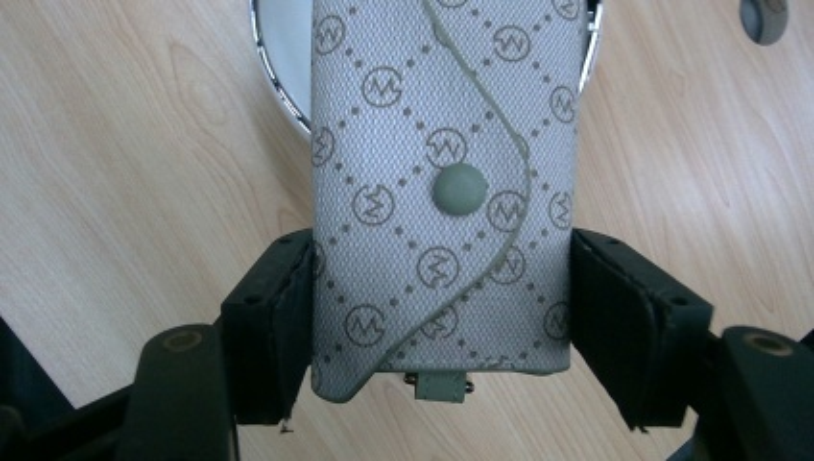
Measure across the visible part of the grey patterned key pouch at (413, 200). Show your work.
Physical size ≈ 5.2 cm
Endpoints: (315, 200), (571, 200)
Size in the image = 571 − 315 = 256 px
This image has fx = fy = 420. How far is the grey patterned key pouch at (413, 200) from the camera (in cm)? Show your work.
Distance from the camera = focal length × physical size ÷ size in the image = 420 × 5.2 ÷ 256 = 8.5 cm
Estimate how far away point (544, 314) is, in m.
0.087
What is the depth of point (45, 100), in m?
0.195
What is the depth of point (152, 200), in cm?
20.9
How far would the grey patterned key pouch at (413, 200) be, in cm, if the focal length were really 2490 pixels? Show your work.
Distance from the camera = focal length × physical size ÷ size in the image = 2490 × 5.2 ÷ 256 = 50.6 cm
